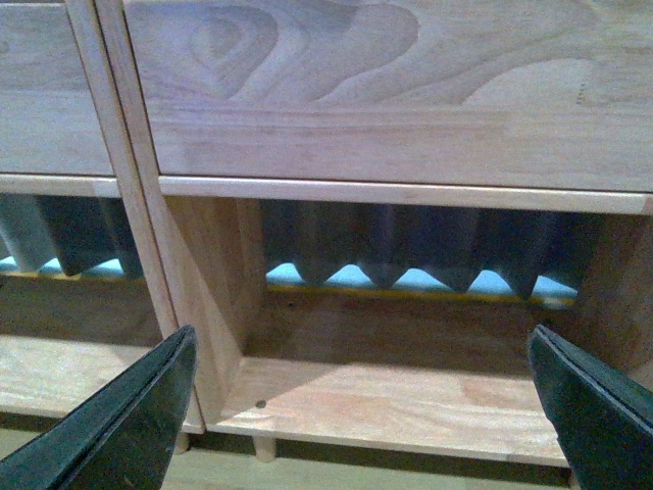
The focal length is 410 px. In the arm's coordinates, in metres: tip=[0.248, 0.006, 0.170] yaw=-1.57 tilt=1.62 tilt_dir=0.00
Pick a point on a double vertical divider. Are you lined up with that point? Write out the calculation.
Double vertical divider: pixel (134, 204)
Going straight down, the gripper lands: below the image
Error right in the image: about -0.187 m
Error up in the image: about 0.268 m
Image right, in the arm's axes = (cos(yaw), sin(yaw)) = (cos(-1.57), sin(-1.57)) = (0.001, -1.000)
Image up, in the arm's axes = (-sin(yaw), cos(yaw)) = (1.000, 0.001)
Move = error right * image right + error up * image up = -0.187 * (0.001, -1.000) + 0.268 * (1.000, 0.001) = (0.268, 0.187) m
Target = tip + move = (0.248, 0.006) + (0.268, 0.187) = (0.516, 0.193) m
Length of the move = sqrt(0.268^2 + 0.187^2) = 0.327 m
Lined up (within 0.02 m)? 0.327 >= 0.02, so no
